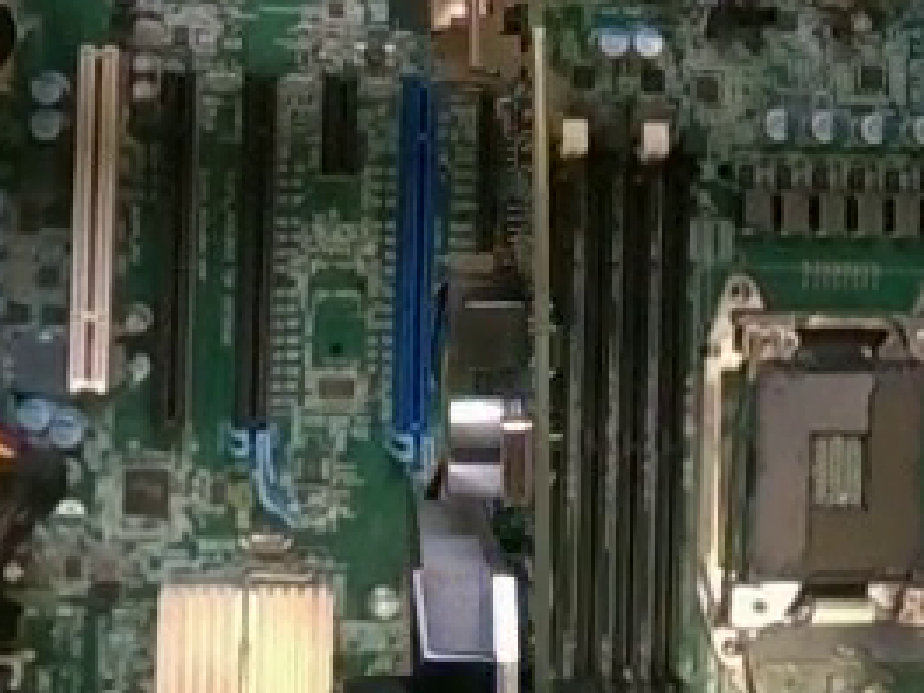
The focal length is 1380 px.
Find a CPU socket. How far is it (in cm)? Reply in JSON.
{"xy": [838, 414], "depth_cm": 36.7}
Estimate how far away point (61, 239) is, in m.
0.352
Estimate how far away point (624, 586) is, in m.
0.357
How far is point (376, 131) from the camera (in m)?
0.360
